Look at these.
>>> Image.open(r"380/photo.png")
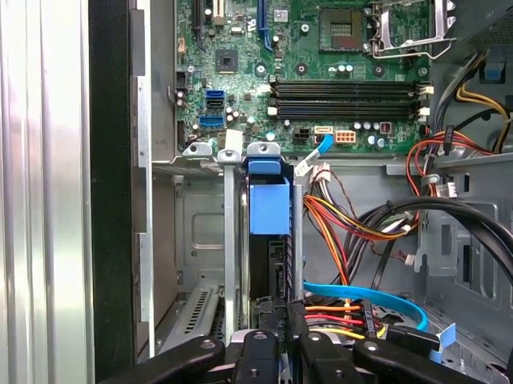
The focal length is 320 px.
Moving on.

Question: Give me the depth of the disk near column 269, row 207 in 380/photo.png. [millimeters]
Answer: about 169 millimetres

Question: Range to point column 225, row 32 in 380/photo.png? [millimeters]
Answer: about 309 millimetres

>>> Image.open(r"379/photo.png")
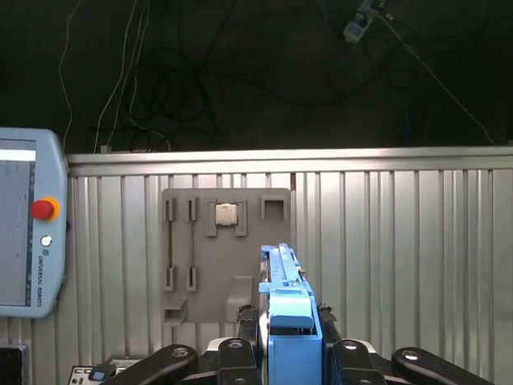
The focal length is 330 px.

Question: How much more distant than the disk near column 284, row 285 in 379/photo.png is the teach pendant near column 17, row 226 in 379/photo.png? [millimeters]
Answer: about 346 millimetres

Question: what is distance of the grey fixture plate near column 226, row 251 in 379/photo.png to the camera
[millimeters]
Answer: about 524 millimetres

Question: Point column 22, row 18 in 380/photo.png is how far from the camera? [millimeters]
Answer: about 318 millimetres

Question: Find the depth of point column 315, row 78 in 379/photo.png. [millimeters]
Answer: about 1356 millimetres

